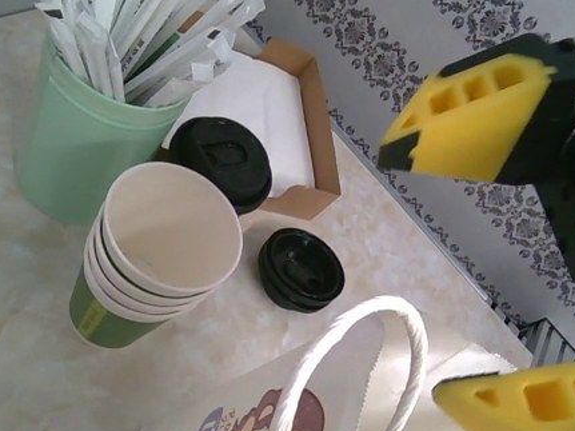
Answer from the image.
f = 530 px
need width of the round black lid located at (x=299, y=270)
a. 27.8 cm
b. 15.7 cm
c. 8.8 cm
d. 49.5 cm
c.
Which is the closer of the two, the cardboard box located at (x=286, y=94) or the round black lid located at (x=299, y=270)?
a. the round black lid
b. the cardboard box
a.
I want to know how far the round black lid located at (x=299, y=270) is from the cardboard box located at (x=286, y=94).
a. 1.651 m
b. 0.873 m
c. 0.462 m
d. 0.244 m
d.
